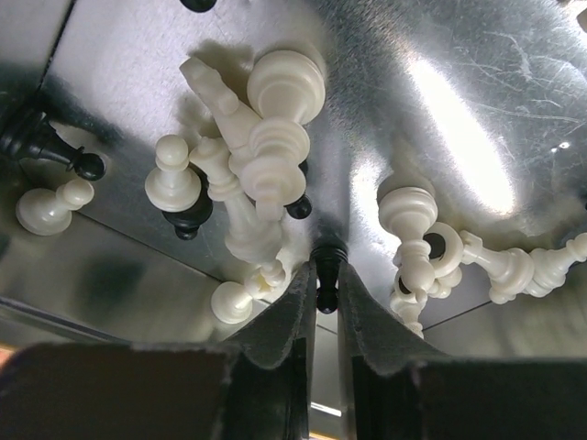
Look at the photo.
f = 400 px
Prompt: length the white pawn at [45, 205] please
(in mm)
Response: Approximately 22 millimetres.

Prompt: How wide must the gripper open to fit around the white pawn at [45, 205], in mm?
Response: Approximately 14 millimetres.

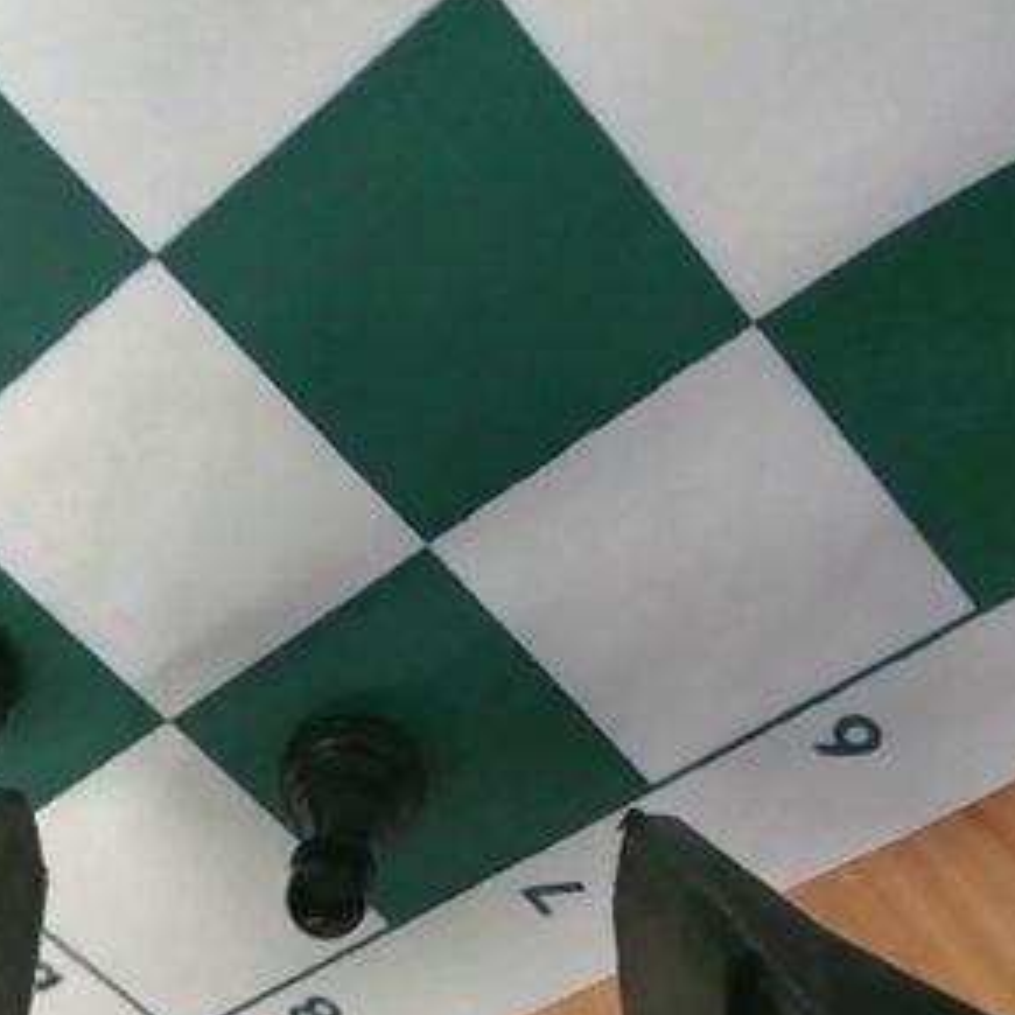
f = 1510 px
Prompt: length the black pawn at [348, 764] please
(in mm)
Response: Approximately 21 millimetres.

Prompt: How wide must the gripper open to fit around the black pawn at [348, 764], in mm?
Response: Approximately 12 millimetres.

